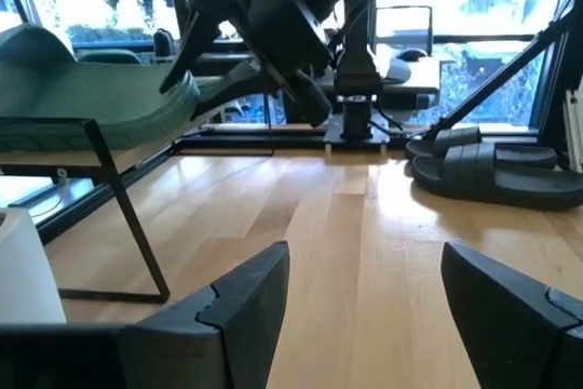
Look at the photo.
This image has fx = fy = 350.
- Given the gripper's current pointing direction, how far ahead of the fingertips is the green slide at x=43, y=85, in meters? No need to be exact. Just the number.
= 0.22
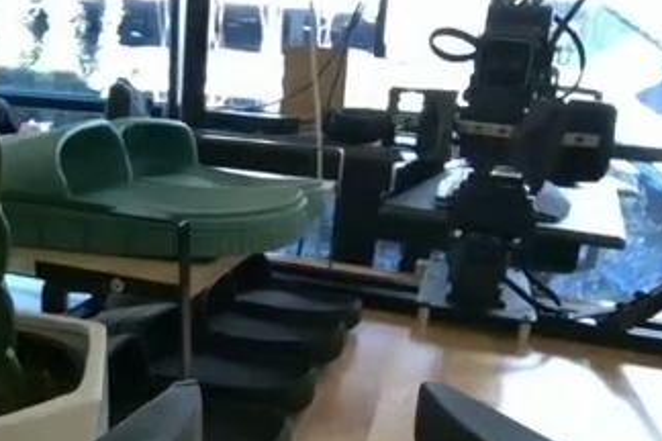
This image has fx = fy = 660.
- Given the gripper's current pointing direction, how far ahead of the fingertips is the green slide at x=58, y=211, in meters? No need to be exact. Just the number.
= 0.26
